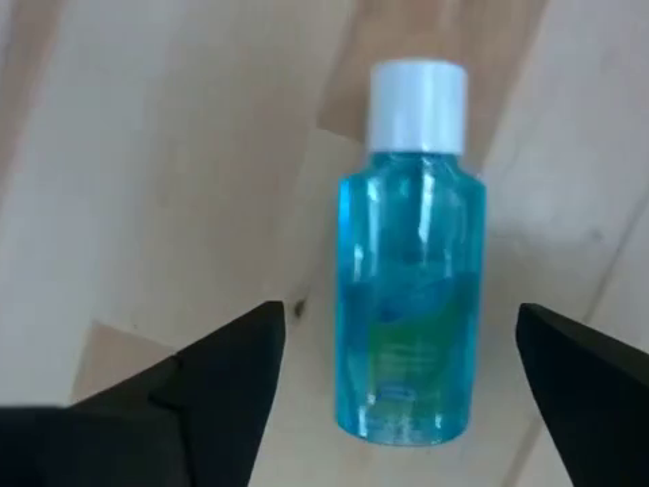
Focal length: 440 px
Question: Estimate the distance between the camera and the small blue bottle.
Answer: 0.095 meters

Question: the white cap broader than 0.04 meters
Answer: no

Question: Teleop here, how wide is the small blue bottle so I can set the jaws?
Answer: 0.034 meters

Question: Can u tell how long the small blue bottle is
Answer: 0.085 meters

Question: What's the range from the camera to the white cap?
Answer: 0.094 meters

